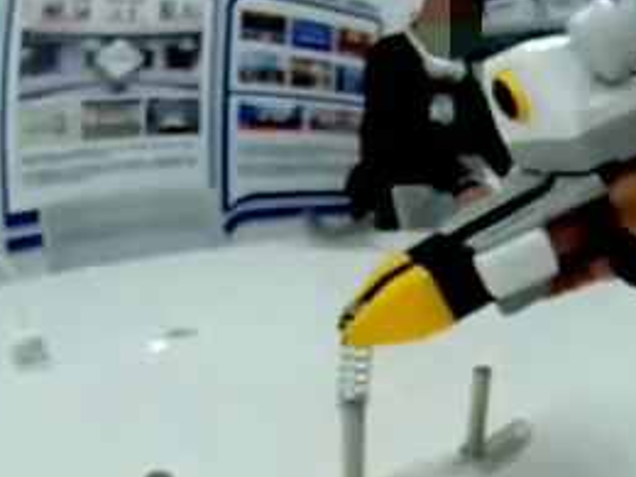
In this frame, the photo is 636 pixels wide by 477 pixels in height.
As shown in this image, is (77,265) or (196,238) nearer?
(77,265)

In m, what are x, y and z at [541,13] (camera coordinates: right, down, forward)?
(1.148, -1.288, 2.462)

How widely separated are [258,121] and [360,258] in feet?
5.355

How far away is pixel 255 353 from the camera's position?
483mm

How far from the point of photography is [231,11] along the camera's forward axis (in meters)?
2.334

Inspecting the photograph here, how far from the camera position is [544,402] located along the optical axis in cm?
36.5

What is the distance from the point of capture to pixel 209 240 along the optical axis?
49.14 inches

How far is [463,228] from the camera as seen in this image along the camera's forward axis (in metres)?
0.250

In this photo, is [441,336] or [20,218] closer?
[441,336]

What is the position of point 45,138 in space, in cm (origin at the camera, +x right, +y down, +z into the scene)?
(-111.2, -46.4, 191.3)

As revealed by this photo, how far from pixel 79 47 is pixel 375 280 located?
2.161 m

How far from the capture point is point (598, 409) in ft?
1.141

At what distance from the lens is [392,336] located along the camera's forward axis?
220 millimetres

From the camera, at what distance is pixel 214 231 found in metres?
1.255

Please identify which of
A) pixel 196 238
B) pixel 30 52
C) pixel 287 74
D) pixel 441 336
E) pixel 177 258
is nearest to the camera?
pixel 441 336

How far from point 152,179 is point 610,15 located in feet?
7.263

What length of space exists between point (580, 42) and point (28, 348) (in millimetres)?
481

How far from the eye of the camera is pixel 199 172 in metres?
2.356

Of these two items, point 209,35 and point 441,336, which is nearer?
point 441,336

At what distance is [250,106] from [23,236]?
47.10 inches

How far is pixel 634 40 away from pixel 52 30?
2.235 meters

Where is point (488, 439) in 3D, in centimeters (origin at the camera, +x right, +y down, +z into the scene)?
(11.2, 13.0, 31.1)

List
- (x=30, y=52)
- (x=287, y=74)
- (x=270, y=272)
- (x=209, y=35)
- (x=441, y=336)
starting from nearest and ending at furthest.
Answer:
(x=441, y=336) < (x=270, y=272) < (x=30, y=52) < (x=209, y=35) < (x=287, y=74)
